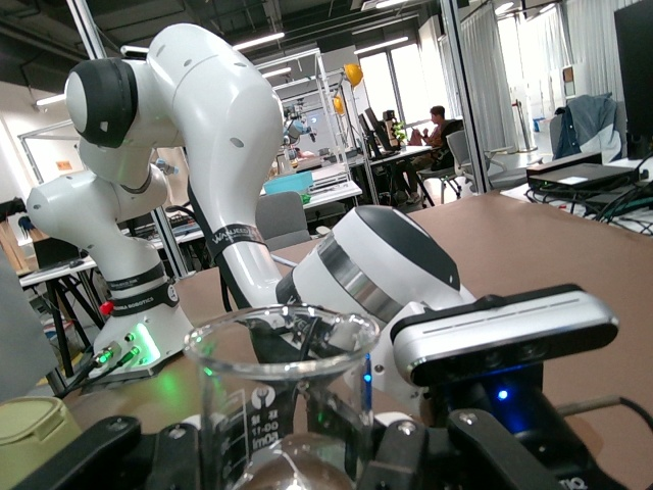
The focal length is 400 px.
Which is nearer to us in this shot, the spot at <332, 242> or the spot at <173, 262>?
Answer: The spot at <332, 242>.
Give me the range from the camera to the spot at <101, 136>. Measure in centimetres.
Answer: 45.7 centimeters.
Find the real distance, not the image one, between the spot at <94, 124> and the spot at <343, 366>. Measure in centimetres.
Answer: 46.5 centimeters.
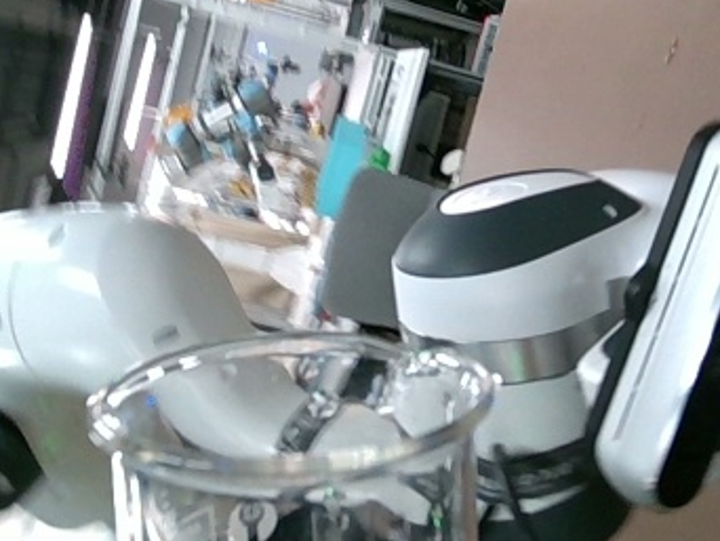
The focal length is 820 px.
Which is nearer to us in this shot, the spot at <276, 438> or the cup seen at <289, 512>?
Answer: The cup seen at <289, 512>.
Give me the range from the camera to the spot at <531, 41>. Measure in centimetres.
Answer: 117.7 centimeters.
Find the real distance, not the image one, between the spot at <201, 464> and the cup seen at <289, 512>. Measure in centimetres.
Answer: 1.2 centimeters.
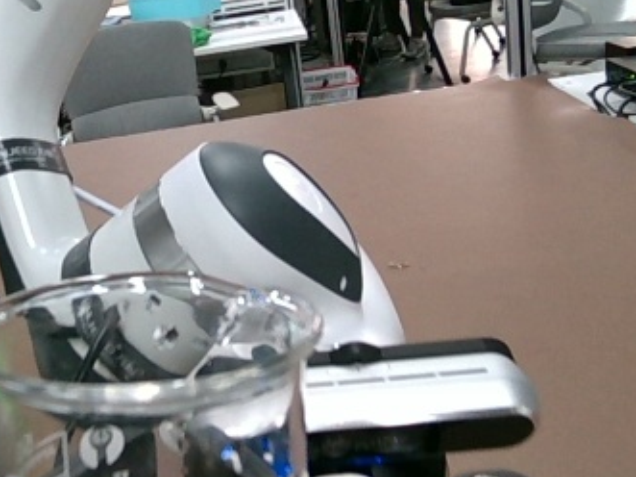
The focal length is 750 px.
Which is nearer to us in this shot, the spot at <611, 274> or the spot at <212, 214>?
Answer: The spot at <212, 214>.
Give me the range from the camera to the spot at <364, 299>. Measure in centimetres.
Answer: 38.5 centimeters.
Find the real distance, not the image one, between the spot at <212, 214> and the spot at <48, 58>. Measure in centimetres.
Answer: 16.7 centimeters.
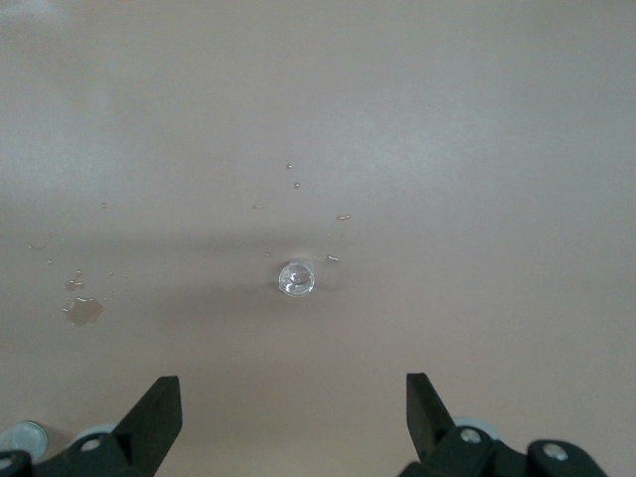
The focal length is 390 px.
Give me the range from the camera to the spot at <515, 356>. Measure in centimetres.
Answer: 62.2 centimeters.
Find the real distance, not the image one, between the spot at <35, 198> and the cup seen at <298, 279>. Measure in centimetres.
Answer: 44.2 centimeters.
